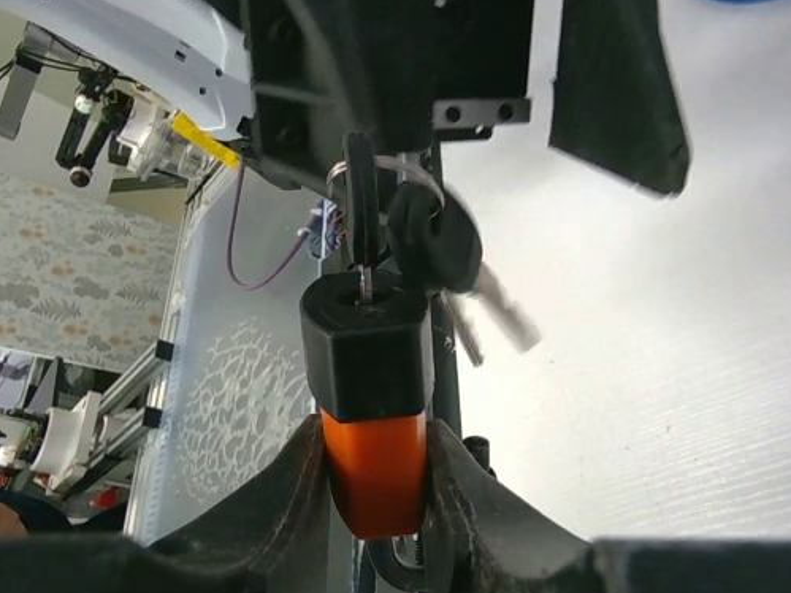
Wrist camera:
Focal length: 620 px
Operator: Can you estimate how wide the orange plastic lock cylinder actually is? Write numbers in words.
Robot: two centimetres
